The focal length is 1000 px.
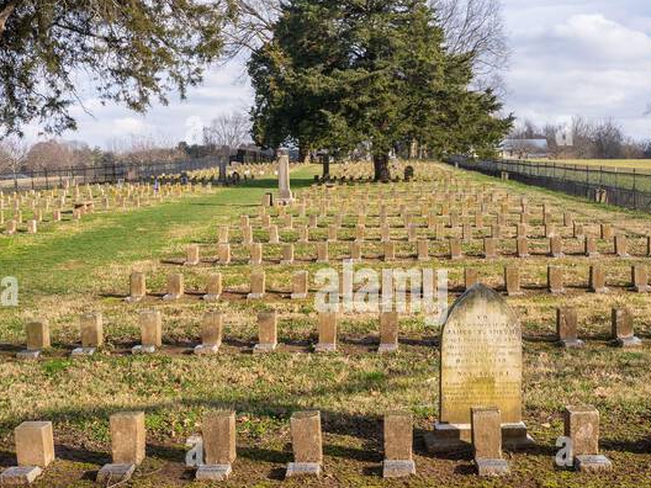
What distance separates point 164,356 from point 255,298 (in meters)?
3.93

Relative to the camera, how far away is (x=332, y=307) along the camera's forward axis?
44.2ft

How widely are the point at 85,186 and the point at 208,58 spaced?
15039 millimetres

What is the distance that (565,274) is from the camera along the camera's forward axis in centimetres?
1658

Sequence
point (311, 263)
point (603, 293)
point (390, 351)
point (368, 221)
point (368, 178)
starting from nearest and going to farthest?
1. point (390, 351)
2. point (603, 293)
3. point (311, 263)
4. point (368, 221)
5. point (368, 178)

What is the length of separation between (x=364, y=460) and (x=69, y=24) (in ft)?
82.2

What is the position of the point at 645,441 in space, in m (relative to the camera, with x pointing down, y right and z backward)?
(1.48, 2.41, -7.28)

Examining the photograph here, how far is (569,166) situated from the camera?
52.7 m

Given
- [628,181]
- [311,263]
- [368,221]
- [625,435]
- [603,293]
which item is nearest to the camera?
[625,435]

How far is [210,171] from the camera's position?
61.8 m

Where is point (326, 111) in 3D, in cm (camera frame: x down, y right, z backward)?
(-601, 8, -4669)

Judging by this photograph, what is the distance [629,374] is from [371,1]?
1708 inches

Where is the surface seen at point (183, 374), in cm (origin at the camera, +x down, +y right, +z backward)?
(132, -143, -1007)

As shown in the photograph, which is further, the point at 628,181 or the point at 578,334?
the point at 628,181

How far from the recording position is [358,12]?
50794mm

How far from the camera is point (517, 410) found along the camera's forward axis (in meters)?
7.62

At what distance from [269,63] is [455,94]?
404 inches

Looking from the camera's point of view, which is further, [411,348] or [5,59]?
[5,59]

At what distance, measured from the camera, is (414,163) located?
75177 millimetres

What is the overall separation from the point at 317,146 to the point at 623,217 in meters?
20.0

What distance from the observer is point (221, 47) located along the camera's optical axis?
30.5 metres

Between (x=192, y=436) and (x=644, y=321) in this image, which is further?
(x=644, y=321)

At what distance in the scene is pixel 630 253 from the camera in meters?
19.5
